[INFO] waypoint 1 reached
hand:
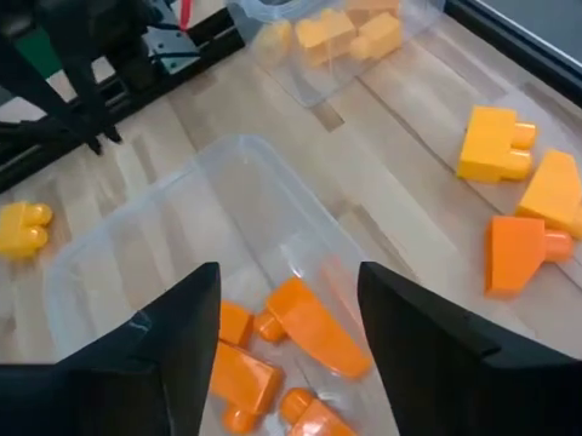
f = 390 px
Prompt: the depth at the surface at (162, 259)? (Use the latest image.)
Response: around 42.3 cm

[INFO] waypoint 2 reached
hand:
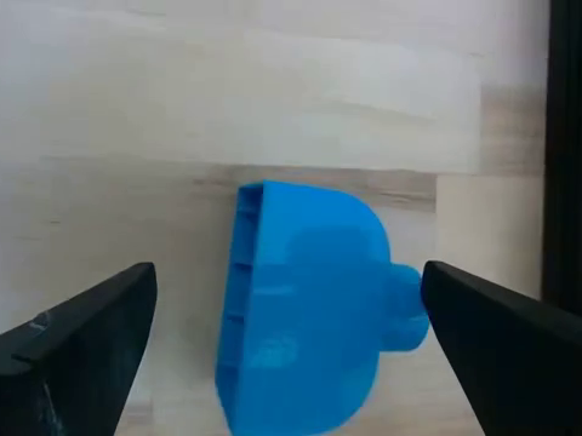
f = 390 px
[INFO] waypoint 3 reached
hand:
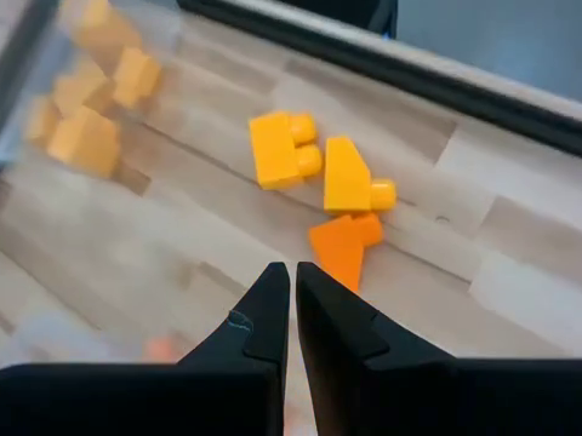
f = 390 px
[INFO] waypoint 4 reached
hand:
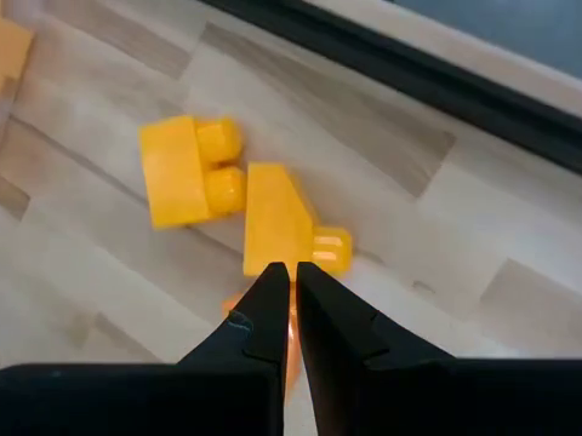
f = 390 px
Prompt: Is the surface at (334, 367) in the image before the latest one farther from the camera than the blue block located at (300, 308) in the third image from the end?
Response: no

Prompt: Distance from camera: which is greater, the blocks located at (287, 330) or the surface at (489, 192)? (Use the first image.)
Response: the surface at (489, 192)

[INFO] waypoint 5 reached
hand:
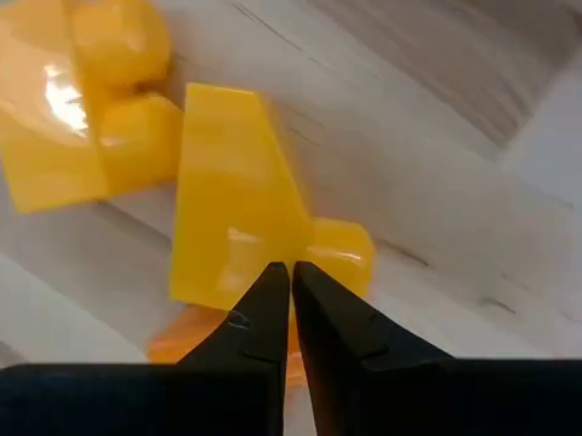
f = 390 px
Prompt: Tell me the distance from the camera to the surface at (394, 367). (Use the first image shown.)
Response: around 8.7 cm

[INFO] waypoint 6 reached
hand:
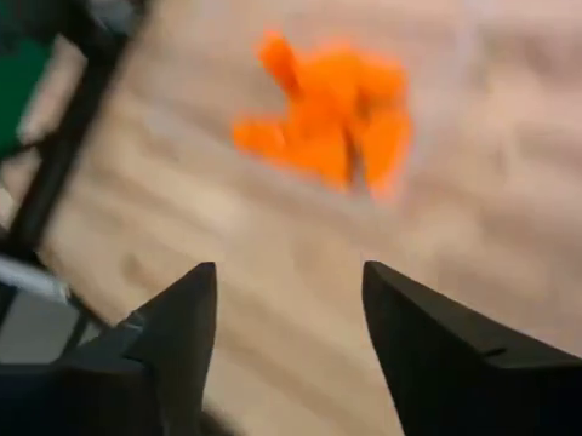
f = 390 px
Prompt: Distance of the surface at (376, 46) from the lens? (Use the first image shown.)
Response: around 46.2 cm

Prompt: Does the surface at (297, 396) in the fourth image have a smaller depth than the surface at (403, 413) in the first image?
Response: no

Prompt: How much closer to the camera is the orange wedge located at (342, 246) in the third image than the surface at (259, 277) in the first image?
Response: 6.4 cm

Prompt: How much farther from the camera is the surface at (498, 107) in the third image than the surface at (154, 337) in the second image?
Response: 21.7 cm

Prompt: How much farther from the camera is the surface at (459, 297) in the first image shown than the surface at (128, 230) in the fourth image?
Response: 7.4 cm

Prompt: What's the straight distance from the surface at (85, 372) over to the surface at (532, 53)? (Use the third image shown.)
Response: around 141.7 cm

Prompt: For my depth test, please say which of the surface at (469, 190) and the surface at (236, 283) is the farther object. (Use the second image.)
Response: the surface at (469, 190)

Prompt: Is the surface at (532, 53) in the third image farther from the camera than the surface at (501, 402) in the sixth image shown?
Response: yes

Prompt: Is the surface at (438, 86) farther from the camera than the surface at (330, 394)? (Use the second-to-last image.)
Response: yes

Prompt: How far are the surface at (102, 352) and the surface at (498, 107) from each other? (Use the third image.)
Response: around 43.9 cm

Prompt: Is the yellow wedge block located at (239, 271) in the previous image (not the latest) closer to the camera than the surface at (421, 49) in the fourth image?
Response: yes

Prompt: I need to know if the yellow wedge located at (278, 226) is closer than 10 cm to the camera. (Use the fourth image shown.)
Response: no

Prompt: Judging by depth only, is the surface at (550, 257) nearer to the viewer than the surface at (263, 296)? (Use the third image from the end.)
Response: no

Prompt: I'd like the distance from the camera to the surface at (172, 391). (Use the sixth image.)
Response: around 6.5 cm

